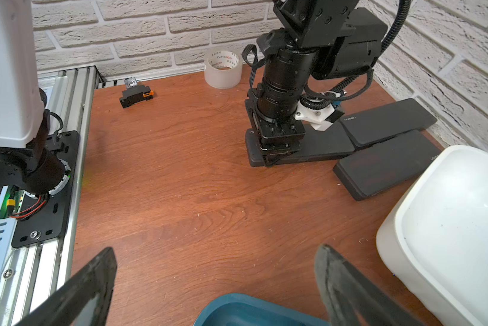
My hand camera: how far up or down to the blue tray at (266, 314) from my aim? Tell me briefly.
I'd say 16.2 centimeters down.

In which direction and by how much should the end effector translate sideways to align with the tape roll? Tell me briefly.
I'd say 0.7 centimeters to the right.

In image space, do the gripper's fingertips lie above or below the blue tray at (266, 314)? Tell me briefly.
The gripper's fingertips appear above the blue tray at (266, 314) in the picture.

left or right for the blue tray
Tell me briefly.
Going by the photo, right.

